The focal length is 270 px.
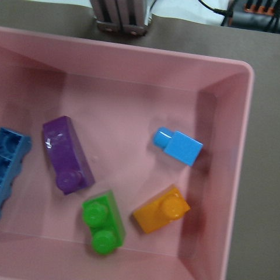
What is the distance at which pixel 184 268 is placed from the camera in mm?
321

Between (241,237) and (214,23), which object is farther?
(214,23)

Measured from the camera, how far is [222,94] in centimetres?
34.1

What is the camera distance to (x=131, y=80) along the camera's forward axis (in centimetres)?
36.2

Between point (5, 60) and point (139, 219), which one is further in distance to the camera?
point (5, 60)

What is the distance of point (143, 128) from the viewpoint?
36.2cm

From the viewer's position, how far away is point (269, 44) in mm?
362

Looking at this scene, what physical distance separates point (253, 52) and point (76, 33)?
244 millimetres

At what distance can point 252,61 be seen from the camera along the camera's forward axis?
0.361 m

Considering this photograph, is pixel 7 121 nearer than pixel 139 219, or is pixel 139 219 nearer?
pixel 139 219

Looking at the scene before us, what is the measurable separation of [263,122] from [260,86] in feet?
0.161

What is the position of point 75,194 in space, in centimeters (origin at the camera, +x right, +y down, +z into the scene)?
(-8.4, 7.1, 36.1)

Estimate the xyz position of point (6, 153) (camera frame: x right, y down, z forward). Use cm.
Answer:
(-16.6, 1.7, 34.7)

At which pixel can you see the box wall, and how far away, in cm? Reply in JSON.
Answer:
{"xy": [232, 175], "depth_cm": 26.2}

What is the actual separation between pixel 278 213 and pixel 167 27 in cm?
29.2

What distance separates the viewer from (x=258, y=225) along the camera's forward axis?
348mm

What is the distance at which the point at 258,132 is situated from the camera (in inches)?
13.99

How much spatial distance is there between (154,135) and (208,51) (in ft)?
0.449
